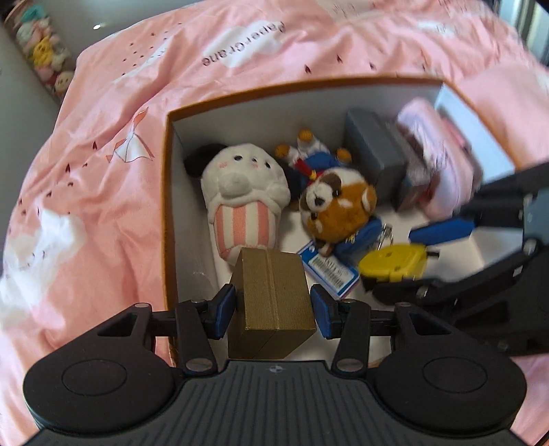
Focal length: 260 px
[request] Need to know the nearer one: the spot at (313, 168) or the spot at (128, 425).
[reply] spot at (128, 425)
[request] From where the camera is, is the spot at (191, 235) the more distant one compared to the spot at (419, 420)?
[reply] Yes
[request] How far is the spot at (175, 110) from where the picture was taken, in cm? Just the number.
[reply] 18.8
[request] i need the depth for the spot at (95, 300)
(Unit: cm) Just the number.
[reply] 18.1
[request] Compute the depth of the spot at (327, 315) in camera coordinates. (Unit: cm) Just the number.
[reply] 10.8
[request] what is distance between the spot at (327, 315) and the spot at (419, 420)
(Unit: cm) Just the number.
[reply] 7.2
